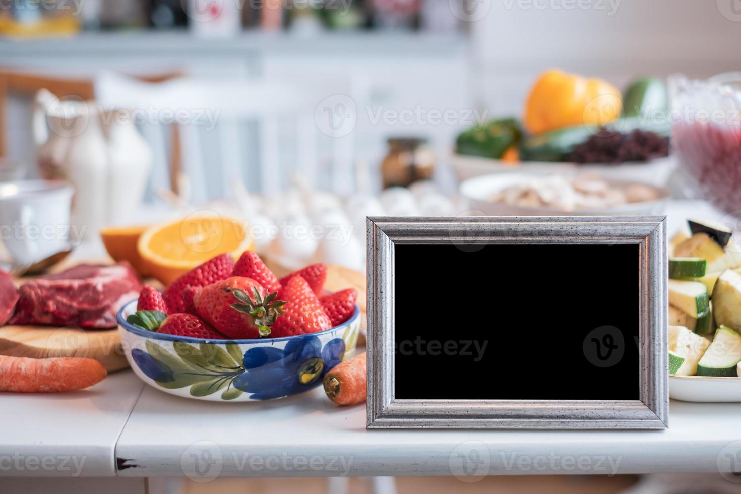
The object referred to as the small white bowl at (604,170) is roughly 24.8 centimetres long.
In reality, between the bowl of mushroom at (561,195) and the white ceramic pitcher, the bigger object is the bowl of mushroom.
Along its longest axis, the pile of strawberry at (242,301) measures 15.7 centimetres.
